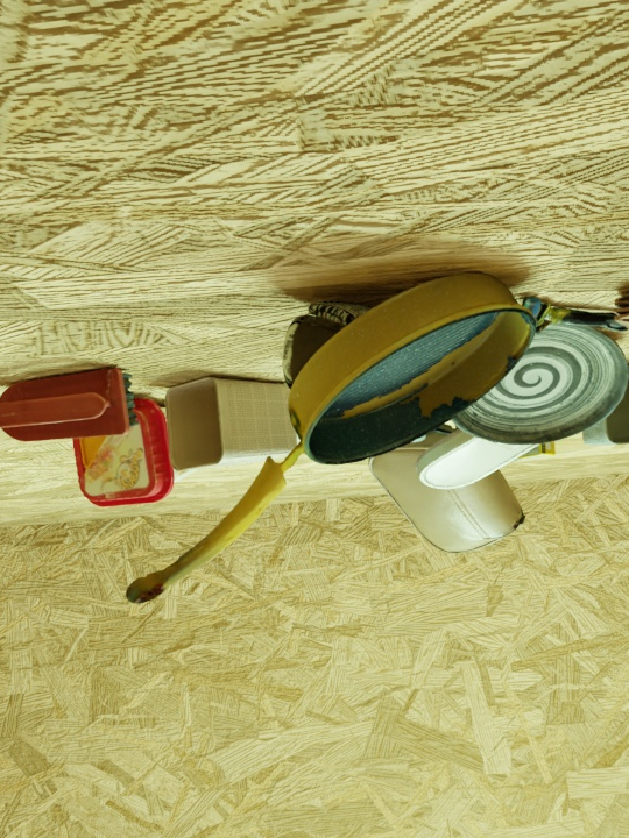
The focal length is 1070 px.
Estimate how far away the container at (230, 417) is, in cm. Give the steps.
Edges: (168, 431), (294, 431)
Physical span ~ 13.4 cm
Span in pixels = 294 - 168 = 126 px
Distance from the camera = focal length * physical span / span in pixels = 1070 * 13.4 / 126 = 113.8 cm
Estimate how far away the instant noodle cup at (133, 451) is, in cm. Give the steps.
Edges: (137, 396), (137, 503)
Physical span ~ 12.2 cm
Span in pixels = 503 - 396 = 107 px
Distance from the camera = focal length * physical span / span in pixels = 1070 * 12.2 / 107 = 122.0 cm
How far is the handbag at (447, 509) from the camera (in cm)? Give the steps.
Edges: (413, 443), (489, 544)
Physical span ~ 15.7 cm
Span in pixels = sqrt((489 - 413)**2 + (544 - 443)**2) = 126 px
Distance from the camera = focal length * physical span / span in pixels = 1070 * 15.7 / 126 = 133.3 cm
